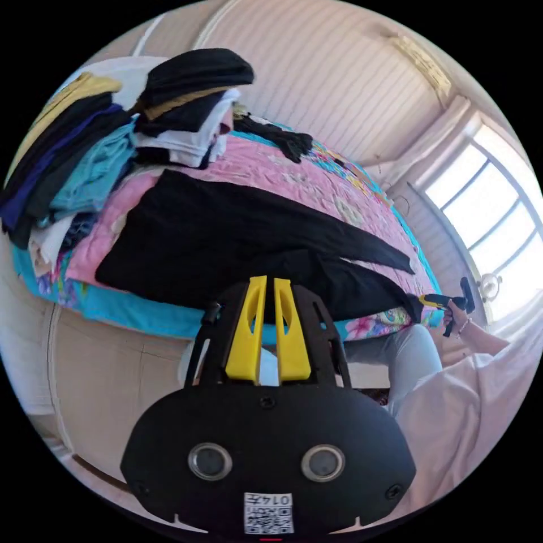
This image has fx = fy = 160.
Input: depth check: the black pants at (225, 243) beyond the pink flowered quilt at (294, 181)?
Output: Nope.
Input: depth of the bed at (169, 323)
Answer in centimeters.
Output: 27.1
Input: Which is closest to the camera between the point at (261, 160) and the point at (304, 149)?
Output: point at (261, 160)
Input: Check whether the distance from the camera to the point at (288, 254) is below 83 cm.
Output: Yep.
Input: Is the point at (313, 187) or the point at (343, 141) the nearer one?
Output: point at (313, 187)
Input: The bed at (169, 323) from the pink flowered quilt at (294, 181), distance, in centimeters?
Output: 66.7
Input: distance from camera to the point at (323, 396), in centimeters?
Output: 4.7
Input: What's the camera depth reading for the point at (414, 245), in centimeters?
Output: 103.4
